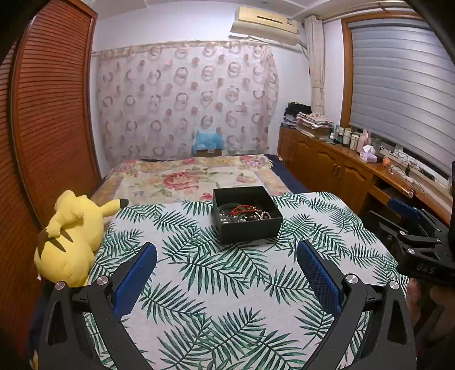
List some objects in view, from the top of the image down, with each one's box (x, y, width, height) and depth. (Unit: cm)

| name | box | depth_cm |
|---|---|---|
| patterned curtain | [97, 41, 181, 125] | 177.3 |
| folded clothes stack | [297, 112, 36, 17] | 156.5 |
| wooden cabinet | [294, 136, 23, 55] | 181.1 |
| wooden cabinet | [314, 145, 28, 49] | 145.2 |
| tissue box | [360, 152, 17, 11] | 104.8 |
| floral bedspread | [91, 155, 198, 50] | 114.3 |
| wooden cabinet | [335, 158, 38, 56] | 114.5 |
| black box | [213, 186, 70, 58] | 44.5 |
| floral bedspread | [90, 192, 318, 178] | 23.5 |
| red bead bracelet | [229, 205, 32, 11] | 41.6 |

